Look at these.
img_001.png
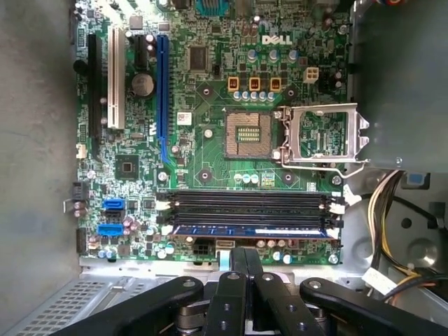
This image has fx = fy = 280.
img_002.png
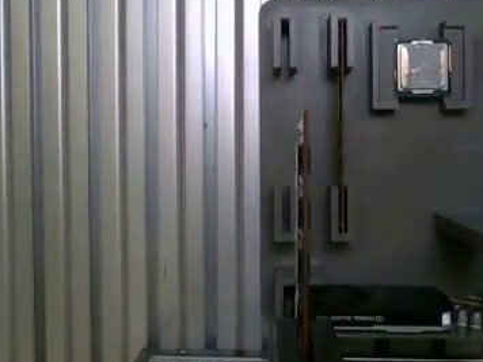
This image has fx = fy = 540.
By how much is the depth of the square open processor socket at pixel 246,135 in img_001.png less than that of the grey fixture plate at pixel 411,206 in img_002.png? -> 10.9cm
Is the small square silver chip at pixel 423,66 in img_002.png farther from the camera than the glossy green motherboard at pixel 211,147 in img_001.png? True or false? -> true
